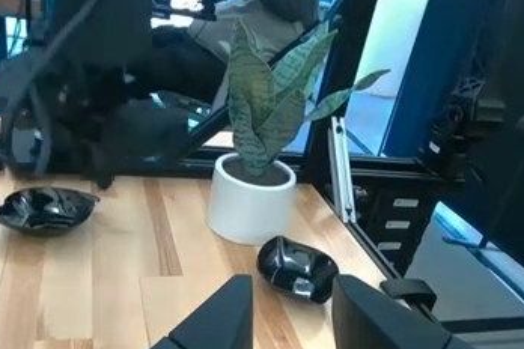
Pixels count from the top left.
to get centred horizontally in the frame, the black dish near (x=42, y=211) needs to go right.
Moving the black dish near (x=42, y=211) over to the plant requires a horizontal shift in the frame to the right.
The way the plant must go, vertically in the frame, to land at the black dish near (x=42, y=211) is down.
